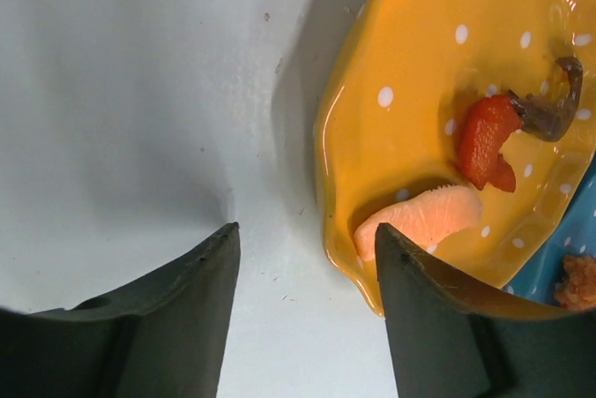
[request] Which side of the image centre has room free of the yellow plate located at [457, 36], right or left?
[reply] left
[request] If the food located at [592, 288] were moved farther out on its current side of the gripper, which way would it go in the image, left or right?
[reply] right
